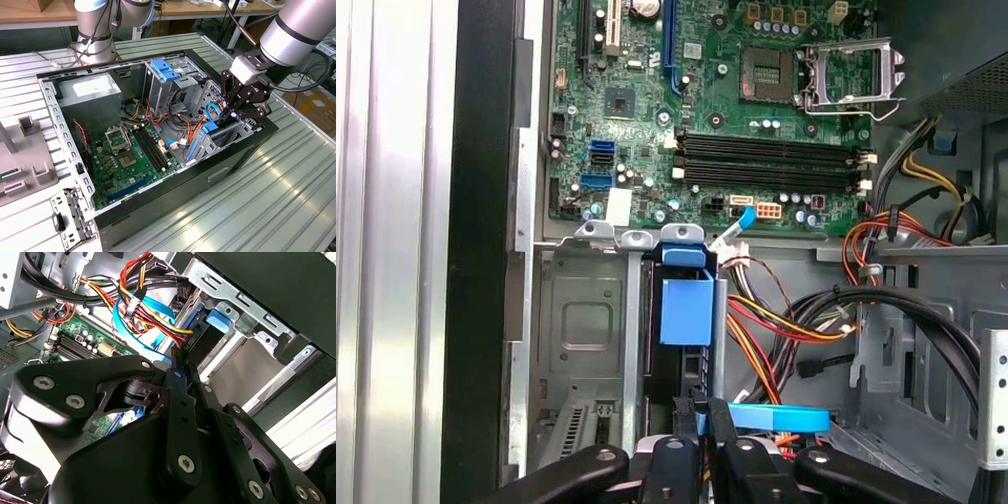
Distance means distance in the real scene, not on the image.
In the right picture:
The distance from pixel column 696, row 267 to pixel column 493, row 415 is 0.092 meters.
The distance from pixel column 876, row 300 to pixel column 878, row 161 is 0.133 meters.
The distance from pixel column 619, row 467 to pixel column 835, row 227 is 0.279 meters.
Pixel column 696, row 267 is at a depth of 0.170 meters.
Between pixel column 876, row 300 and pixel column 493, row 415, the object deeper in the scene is pixel column 876, row 300.
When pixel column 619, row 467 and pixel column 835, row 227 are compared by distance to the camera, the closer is pixel column 619, row 467.
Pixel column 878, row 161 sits 0.341 meters from the camera.
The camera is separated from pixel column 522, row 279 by 0.151 meters.
